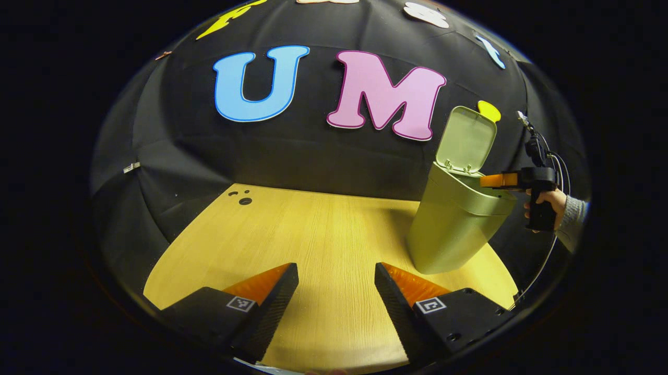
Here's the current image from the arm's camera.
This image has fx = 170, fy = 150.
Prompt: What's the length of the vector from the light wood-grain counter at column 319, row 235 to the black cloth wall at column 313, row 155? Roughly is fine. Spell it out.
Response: Eleven inches.

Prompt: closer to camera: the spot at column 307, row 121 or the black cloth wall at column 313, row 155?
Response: The spot at column 307, row 121.

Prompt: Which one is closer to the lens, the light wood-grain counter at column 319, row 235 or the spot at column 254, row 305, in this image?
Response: The spot at column 254, row 305.

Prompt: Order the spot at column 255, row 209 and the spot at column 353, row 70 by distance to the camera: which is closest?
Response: The spot at column 353, row 70.

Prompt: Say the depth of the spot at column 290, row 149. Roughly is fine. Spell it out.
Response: Twenty-one inches.

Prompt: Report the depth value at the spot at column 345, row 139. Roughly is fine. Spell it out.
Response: Twenty inches.

